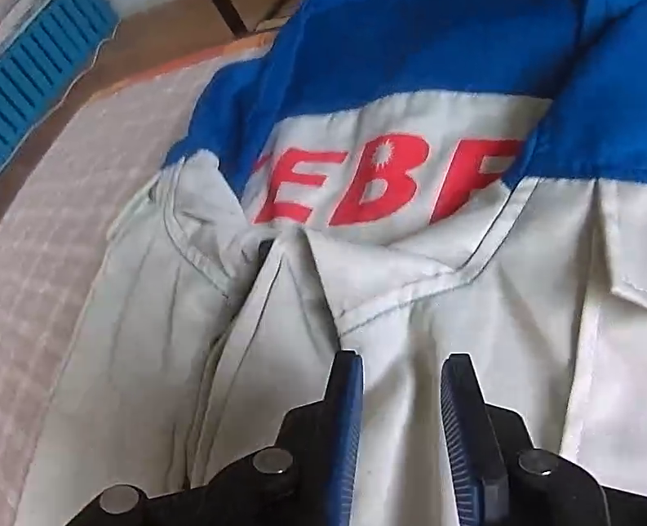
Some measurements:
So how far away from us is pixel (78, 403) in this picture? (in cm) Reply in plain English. The distance between the lens and pixel (78, 403) is 23.7 centimetres.
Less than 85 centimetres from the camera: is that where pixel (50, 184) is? yep
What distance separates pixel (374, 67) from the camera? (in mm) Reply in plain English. The estimated depth of pixel (374, 67) from the camera is 301 millimetres.
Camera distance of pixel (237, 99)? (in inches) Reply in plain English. Pixel (237, 99) has a depth from the camera of 13.2 inches.
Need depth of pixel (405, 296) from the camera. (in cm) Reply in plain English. In this image, the depth of pixel (405, 296) is roughly 18.0 centimetres.
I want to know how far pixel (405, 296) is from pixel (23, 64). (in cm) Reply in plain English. Pixel (405, 296) and pixel (23, 64) sit about 192.9 centimetres from each other.
